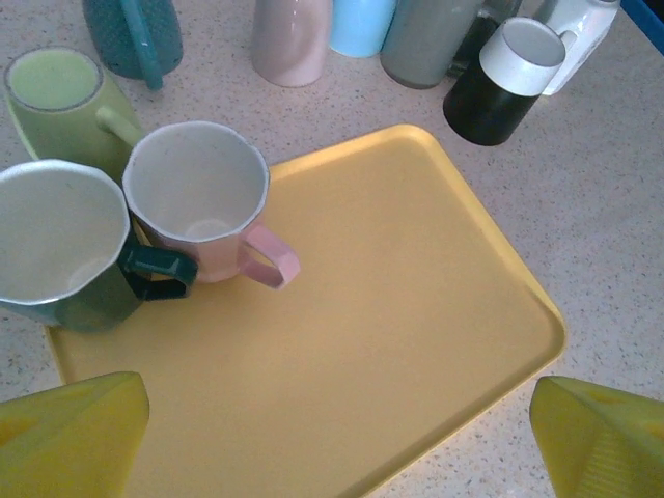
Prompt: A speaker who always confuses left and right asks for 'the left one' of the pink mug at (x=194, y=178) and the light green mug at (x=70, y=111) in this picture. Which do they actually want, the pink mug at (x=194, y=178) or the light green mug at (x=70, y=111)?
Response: The pink mug.

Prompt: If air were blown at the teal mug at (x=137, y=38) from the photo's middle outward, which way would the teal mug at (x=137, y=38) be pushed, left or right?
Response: Left.

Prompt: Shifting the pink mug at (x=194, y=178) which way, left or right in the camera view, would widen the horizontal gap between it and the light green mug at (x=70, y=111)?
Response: Right.

